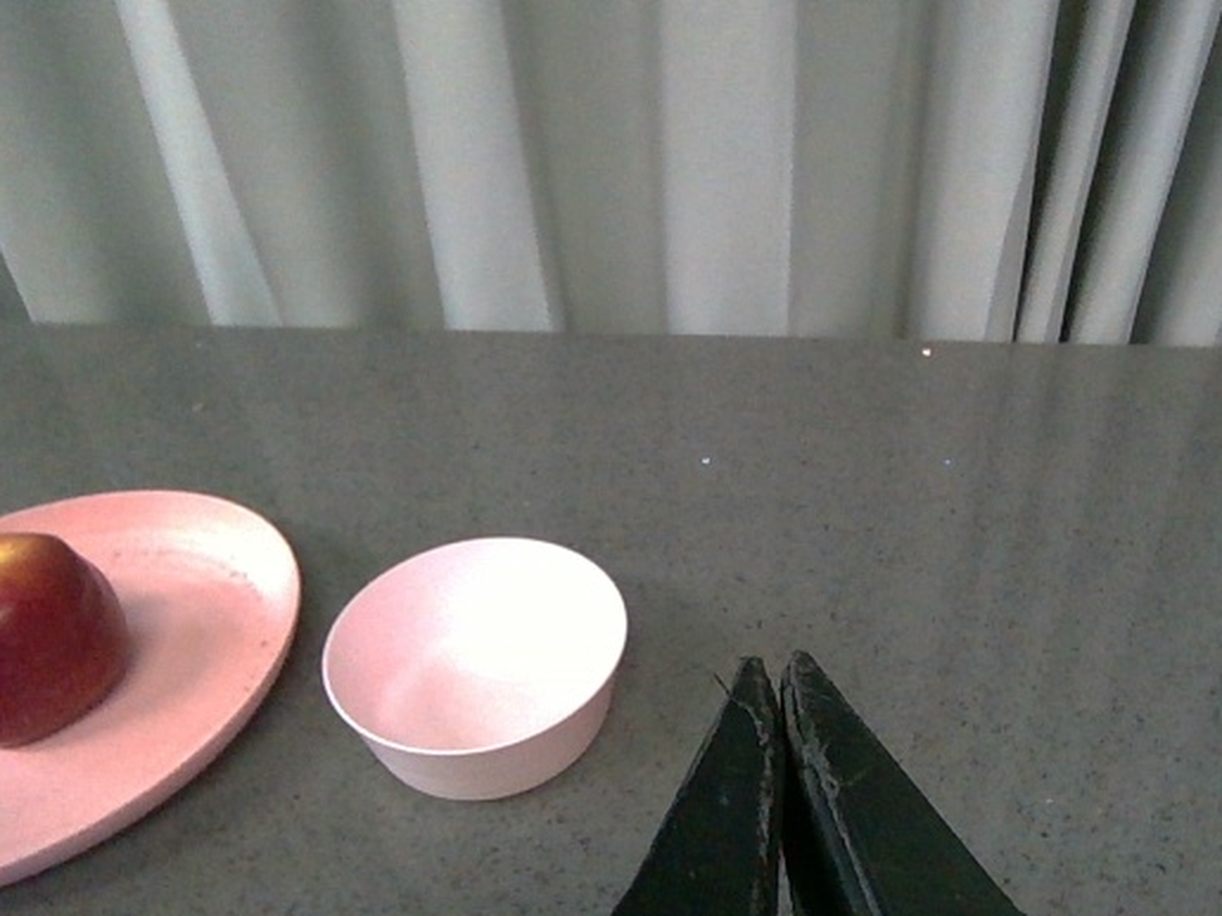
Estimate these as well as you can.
Operator: From this photo, how wide is the bowl?
Robot: That'd be about 123 millimetres.
